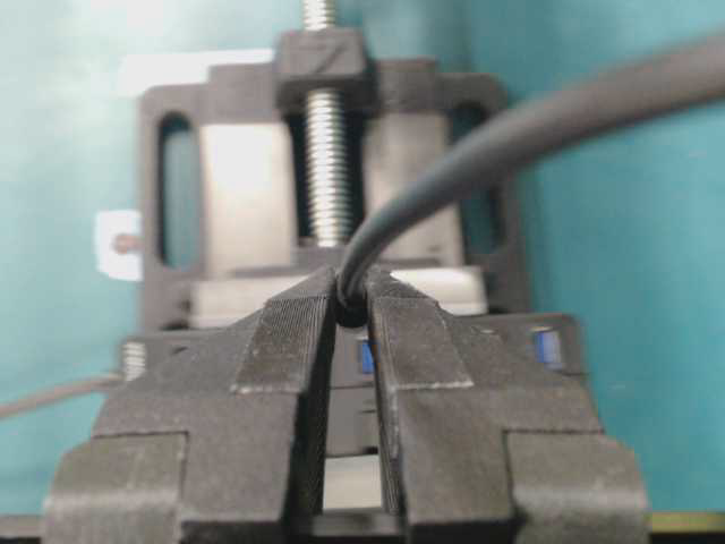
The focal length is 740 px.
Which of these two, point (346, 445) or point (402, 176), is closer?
point (346, 445)

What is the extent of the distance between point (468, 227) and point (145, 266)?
0.138 m

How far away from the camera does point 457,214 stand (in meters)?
0.299

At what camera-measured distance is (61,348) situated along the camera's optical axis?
0.999ft

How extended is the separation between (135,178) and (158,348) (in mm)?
102

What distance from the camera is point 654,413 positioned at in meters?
0.312

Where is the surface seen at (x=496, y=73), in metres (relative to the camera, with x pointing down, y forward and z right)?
(-0.096, 0.341, 0.064)

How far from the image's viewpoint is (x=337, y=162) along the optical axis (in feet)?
0.925

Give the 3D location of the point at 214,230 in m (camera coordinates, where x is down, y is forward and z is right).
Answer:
(-0.020, 0.288, -0.056)

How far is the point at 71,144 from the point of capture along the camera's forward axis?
32.2 centimetres

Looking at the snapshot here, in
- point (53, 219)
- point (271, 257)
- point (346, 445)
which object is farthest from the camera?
point (53, 219)

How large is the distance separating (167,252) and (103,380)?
76 mm

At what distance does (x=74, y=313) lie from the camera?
30.7 cm

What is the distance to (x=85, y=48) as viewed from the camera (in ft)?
1.085

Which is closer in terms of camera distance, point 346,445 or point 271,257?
point 346,445

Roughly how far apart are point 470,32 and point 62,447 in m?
0.255

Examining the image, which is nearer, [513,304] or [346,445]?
[346,445]

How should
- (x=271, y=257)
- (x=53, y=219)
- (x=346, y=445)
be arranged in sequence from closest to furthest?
1. (x=346, y=445)
2. (x=271, y=257)
3. (x=53, y=219)

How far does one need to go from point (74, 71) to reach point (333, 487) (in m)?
0.218

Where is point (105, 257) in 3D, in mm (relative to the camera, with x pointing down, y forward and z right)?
(-10, 312, -107)

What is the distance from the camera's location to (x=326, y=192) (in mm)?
278

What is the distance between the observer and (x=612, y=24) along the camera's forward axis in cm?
34.8

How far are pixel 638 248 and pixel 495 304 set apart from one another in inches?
2.93
